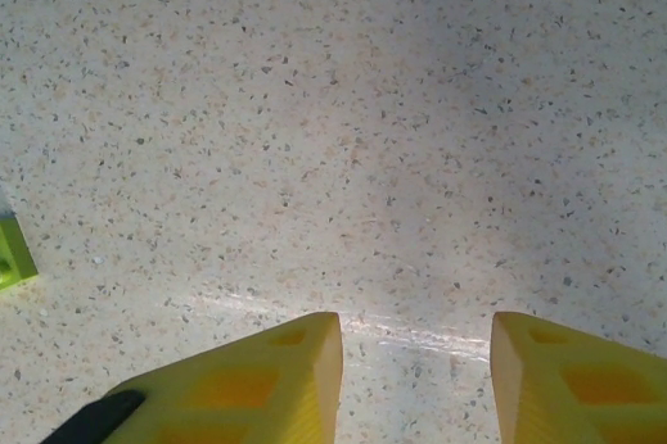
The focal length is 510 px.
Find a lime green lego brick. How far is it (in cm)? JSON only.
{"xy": [13, 261], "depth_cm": 23.7}
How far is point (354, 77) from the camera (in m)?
0.22
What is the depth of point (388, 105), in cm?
21.9
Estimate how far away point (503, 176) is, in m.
0.21
